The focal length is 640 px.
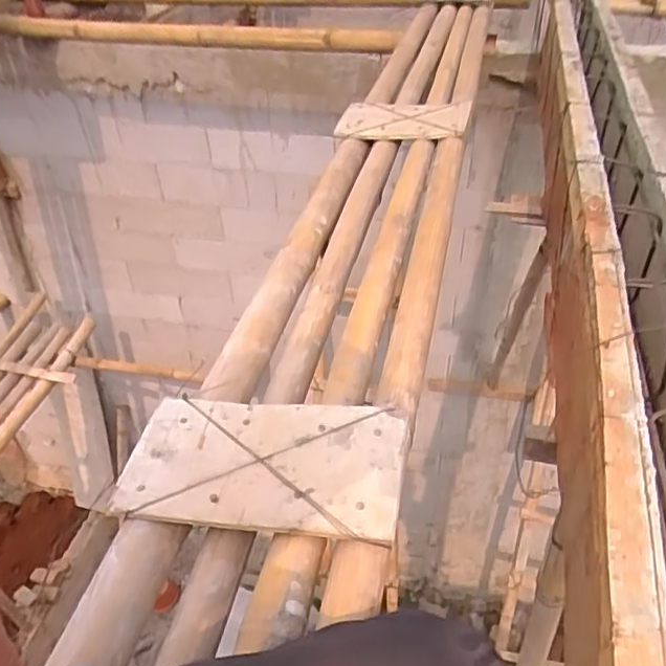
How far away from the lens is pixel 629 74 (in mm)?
1527

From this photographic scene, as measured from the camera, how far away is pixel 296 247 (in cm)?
109.3

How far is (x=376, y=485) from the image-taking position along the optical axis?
669 mm

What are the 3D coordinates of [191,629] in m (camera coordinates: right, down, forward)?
(-0.134, 0.280, 0.606)

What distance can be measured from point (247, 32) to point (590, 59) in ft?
3.399

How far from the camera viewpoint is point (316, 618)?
0.592 metres

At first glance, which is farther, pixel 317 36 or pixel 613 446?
pixel 317 36

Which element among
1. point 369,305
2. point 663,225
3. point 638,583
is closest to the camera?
point 638,583

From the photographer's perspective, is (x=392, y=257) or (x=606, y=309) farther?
(x=392, y=257)

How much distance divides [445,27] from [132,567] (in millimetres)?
1847

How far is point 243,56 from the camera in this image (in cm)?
251.4

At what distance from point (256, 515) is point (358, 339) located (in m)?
0.311

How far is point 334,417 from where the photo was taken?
0.752 m

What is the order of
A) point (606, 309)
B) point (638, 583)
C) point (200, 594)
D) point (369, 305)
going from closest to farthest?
point (638, 583) → point (200, 594) → point (606, 309) → point (369, 305)

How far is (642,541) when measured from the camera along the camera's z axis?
55.0 cm

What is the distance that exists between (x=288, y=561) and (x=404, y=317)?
40.5cm

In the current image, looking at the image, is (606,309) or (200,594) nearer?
(200,594)

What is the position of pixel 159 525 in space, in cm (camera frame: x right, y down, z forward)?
(-18.2, 20.1, 67.3)

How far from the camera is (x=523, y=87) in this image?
223.4cm

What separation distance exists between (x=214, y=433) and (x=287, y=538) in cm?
17.1

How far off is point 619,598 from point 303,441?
1.166 feet

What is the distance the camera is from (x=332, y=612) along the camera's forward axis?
1.947 feet

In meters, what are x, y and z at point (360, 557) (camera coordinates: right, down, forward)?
(0.027, 0.216, 0.618)
